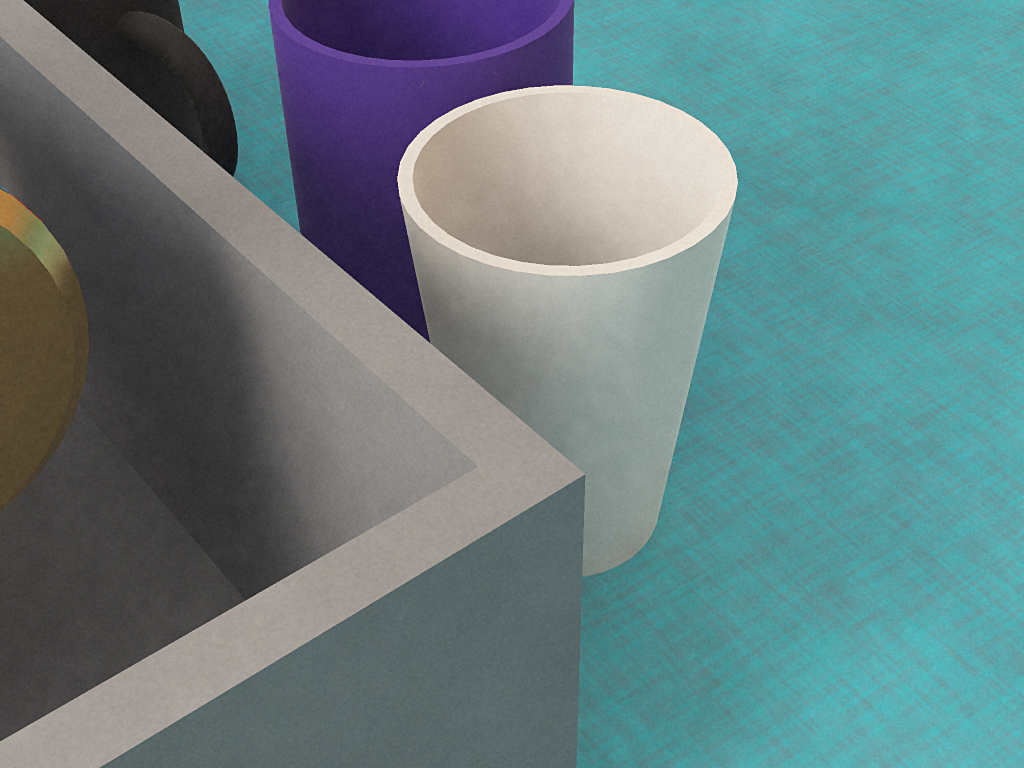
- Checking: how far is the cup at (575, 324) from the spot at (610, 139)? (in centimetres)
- 6.2 cm
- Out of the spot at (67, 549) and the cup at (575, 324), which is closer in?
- The cup at (575, 324)
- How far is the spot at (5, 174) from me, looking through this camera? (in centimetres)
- 32.8 cm
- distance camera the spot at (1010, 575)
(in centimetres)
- 33.0 cm
